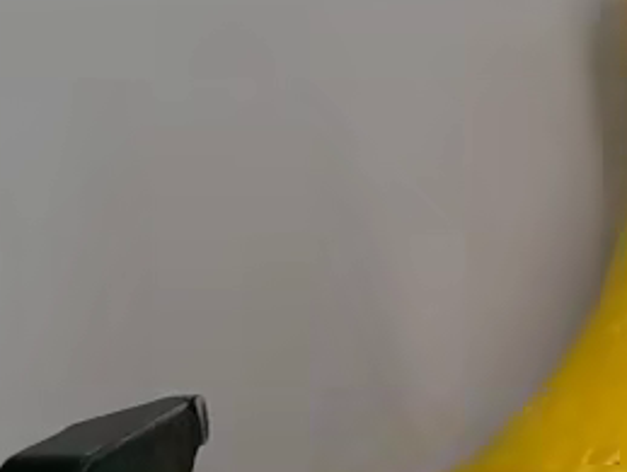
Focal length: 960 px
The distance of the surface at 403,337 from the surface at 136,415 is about 0.055 meters.
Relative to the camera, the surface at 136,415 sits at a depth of 0.098 meters.
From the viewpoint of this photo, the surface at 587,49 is 0.173 meters away.
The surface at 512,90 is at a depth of 0.171 meters.
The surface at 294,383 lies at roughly 0.142 meters from the camera.
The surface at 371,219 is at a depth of 0.160 meters.
